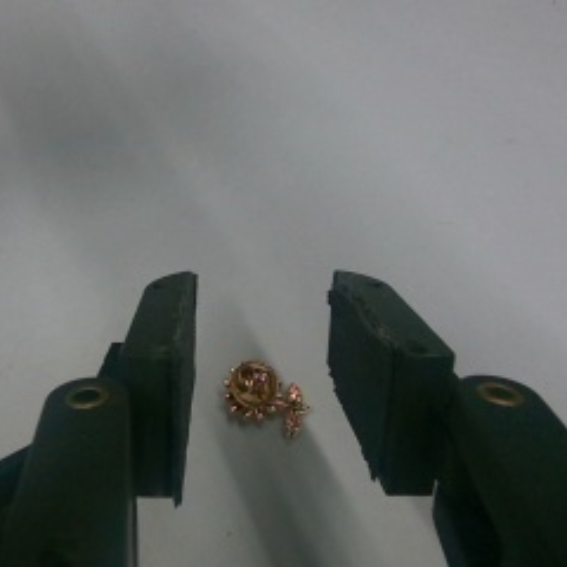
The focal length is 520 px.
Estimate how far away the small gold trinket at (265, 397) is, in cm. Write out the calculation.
True size ≈ 2.1 cm
Opposite edges: (226, 384), (304, 410)
Apparent size = √((304 − 226)² + (410 − 384)²) = 82 px
Distance = focal length × true size ÷ apparent size = 520 × 2.1 ÷ 82 = 13.3 cm
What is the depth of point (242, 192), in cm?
16.9
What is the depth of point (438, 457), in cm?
6.9
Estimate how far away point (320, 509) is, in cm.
11.6
